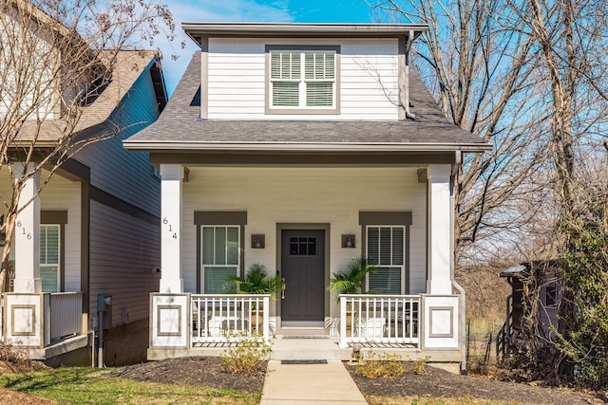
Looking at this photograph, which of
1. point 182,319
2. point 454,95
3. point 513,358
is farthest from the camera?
point 454,95

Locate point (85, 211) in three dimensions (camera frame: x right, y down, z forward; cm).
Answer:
(-451, 20, 1227)

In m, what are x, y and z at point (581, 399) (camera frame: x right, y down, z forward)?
(3.96, 2.81, 8.45)

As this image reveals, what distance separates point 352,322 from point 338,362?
2.53 feet

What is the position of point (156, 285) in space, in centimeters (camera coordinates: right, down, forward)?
(-458, 256, 1839)

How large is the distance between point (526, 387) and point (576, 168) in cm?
461

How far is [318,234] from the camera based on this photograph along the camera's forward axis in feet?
39.4

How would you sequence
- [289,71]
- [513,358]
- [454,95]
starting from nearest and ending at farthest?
[289,71]
[513,358]
[454,95]

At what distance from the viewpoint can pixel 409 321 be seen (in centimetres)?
998

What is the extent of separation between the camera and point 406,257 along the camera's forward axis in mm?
11867

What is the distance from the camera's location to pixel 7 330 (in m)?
9.59

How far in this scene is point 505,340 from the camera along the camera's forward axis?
18141 millimetres

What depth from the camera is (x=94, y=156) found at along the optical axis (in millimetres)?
12805

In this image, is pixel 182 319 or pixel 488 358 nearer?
pixel 182 319

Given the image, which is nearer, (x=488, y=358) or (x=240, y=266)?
(x=240, y=266)

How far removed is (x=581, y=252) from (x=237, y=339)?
6171mm

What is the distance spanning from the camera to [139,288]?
54.0 ft

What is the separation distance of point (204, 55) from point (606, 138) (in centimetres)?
782

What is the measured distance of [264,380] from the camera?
27.2 feet

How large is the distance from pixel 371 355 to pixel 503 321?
15.4 meters

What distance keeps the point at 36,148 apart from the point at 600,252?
9.64 metres

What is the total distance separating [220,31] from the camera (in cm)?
1141
